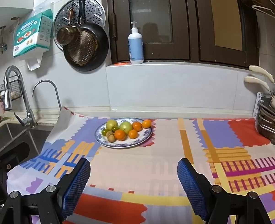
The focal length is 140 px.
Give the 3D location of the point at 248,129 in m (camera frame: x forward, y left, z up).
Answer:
(0.484, -0.499, -0.070)

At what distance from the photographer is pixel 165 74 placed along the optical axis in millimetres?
558

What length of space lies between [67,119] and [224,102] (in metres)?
0.739

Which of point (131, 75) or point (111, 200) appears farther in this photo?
point (131, 75)

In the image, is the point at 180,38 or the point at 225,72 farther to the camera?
the point at 180,38

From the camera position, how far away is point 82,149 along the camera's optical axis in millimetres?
450

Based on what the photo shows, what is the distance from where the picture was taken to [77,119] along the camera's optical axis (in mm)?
651

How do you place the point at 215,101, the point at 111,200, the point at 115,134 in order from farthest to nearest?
the point at 215,101 → the point at 115,134 → the point at 111,200

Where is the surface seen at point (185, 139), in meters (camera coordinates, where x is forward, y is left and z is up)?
(0.481, -0.174, -0.094)

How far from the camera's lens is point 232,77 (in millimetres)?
504

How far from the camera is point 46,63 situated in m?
0.610

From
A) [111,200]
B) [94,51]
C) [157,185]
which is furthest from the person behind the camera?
[94,51]

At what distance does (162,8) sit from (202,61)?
0.308 m

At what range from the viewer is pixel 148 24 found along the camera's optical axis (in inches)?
22.03

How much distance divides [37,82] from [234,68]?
3.412ft

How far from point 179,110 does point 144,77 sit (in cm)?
20.7

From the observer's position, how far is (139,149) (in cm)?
44.2

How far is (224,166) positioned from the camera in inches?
13.05

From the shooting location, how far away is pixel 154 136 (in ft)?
1.666

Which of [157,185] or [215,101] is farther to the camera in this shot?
[215,101]

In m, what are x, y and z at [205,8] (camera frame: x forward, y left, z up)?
(0.460, -0.311, 0.473)

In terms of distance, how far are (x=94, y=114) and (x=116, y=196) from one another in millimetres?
458

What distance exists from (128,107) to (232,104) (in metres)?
0.490
